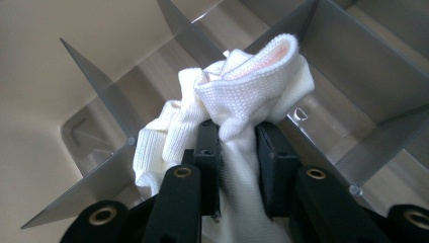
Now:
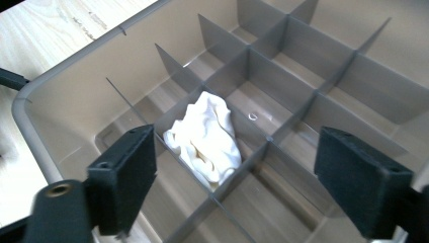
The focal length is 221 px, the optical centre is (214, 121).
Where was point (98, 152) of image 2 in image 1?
[65, 151]
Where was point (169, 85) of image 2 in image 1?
[171, 50]
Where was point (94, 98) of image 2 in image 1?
[47, 73]
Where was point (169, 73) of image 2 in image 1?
[172, 31]
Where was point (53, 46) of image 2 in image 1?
out of view
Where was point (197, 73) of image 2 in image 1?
[217, 35]
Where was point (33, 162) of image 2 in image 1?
out of view
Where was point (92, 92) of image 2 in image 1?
[40, 63]
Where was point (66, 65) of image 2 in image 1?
out of view
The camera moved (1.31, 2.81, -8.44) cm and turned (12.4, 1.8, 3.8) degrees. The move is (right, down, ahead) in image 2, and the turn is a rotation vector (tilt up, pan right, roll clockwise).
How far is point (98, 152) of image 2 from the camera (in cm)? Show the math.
Same point in image 1: (65, 151)
Lens distortion: small
With the camera's turn undone = (65, 151) rotated by (-12.4, -1.8, -3.8) degrees = (49, 215)
Disparity in y = 215 − 152 = 63 px
Pixels from centre = 215 − 121 = 94 px
Depth = (focal length × move down − pixels from centre × move ahead) / disparity = (221 × 2.81 − 94 × (-8.44)) / 63 = (621.01 − (-793.36)) / 63 = 1414.37 / 63 = 22.5 cm
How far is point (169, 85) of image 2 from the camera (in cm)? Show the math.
Same point in image 1: (171, 50)
Lens distortion: small
With the camera's turn undone = (171, 50) rotated by (-12.4, -1.8, -3.8) degrees = (163, 103)
Disparity in y = 103 − 85 = 18 px
Pixels from centre = 103 − 121 = -18 px
Depth = (focal length × move down − pixels from centre × move ahead) / disparity = (221 × 2.81 − (-18) × (-8.44)) / 18 = (621.01 − 151.92) / 18 = 469.09 / 18 = 26.1 cm
